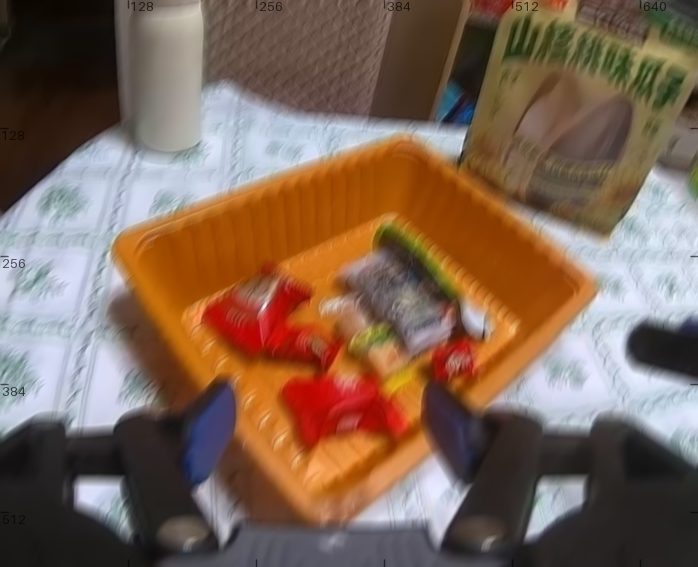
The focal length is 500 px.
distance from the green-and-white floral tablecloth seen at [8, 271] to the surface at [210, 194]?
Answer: 7.3 in
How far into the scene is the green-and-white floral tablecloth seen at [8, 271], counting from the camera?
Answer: 13.0 in
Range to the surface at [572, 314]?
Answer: 12.7 in
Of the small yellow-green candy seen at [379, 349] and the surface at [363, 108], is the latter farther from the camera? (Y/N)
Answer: Y
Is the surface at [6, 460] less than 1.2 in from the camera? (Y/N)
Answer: N
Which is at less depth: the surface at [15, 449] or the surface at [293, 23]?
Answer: The surface at [15, 449]
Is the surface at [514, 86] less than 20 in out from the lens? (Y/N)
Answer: Y
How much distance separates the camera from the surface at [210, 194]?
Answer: 16.6 in
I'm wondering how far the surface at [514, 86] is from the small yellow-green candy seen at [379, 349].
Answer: 10.5 in
